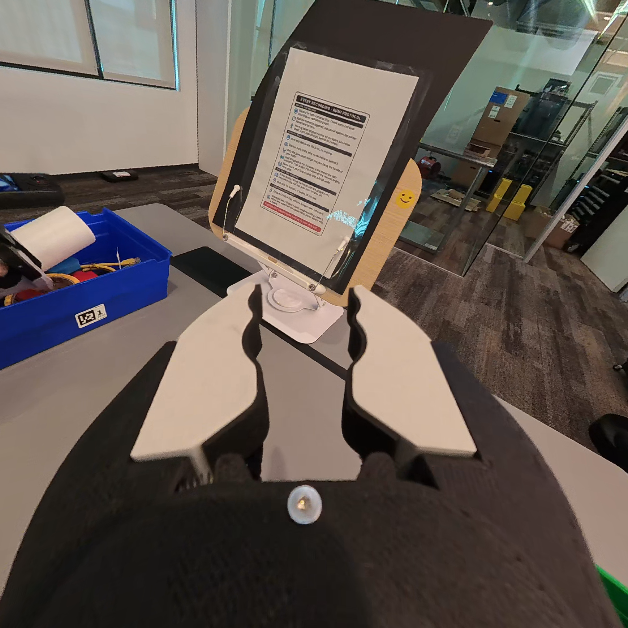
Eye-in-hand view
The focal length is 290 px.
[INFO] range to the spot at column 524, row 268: 3.2 metres
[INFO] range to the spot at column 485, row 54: 4.6 metres
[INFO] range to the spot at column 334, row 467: 0.4 metres
